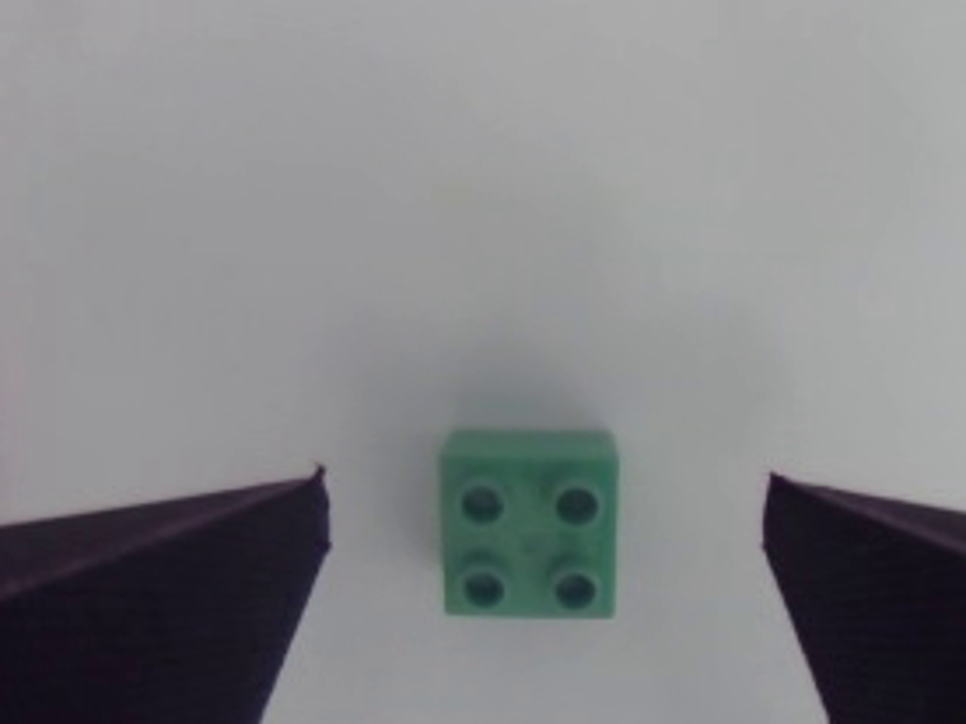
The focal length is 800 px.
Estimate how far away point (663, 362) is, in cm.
15.2
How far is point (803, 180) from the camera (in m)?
0.149
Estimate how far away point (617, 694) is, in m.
0.157
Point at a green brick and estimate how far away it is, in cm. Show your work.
Location: (530, 519)
Edges: (439, 522), (614, 522)
Size in the image = 614 - 439 = 175 px
Actual size ≈ 3.1 cm
Distance = focal length × actual size / size in the image = 800 × 3.1 / 175 = 14.2 cm
